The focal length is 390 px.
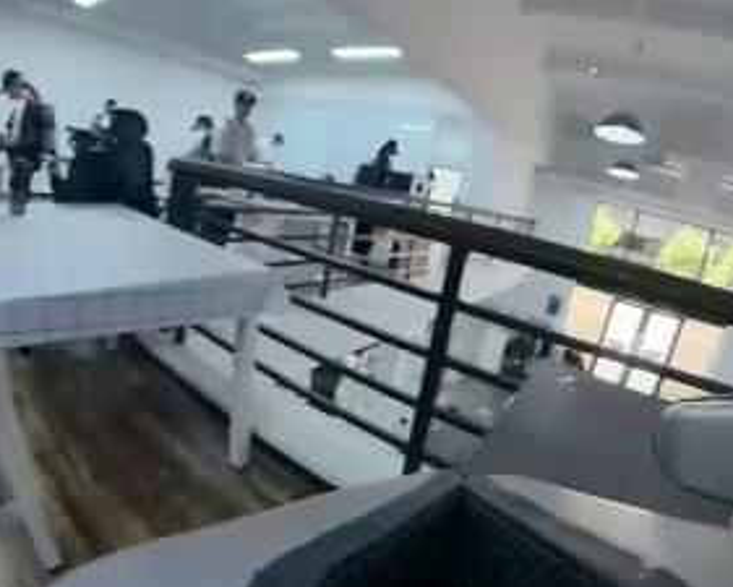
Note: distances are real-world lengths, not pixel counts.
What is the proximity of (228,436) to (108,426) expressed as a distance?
1.572 feet

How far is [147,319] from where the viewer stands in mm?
928

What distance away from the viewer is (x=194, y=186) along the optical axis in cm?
179.7

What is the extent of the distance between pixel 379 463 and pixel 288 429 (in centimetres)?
38.4

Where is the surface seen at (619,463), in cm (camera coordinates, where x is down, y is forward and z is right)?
(26.1, 48.3, 36.5)

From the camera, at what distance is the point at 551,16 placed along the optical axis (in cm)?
371.1

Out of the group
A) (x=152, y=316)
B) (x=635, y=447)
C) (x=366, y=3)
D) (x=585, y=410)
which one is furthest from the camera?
(x=366, y=3)

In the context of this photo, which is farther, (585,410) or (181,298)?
(181,298)

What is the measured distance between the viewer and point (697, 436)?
8.1 cm

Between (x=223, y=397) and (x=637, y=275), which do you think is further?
(x=223, y=397)

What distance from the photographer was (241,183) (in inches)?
60.45

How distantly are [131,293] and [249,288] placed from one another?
0.347 meters

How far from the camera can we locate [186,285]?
3.247ft

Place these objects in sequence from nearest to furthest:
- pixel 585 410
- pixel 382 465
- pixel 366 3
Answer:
pixel 585 410 < pixel 382 465 < pixel 366 3

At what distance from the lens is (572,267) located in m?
0.869

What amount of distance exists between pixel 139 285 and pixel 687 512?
1118 mm

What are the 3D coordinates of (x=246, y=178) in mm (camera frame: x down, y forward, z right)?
(-439, 1513, -474)

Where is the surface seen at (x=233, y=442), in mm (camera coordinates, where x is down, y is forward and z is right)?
(527, 1382, -486)

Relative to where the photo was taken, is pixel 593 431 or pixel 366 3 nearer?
pixel 593 431

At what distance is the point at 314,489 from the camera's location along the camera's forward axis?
4.426ft

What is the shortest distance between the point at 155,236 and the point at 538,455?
4.589 feet

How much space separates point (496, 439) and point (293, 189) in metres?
1.113

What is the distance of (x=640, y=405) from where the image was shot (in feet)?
2.176
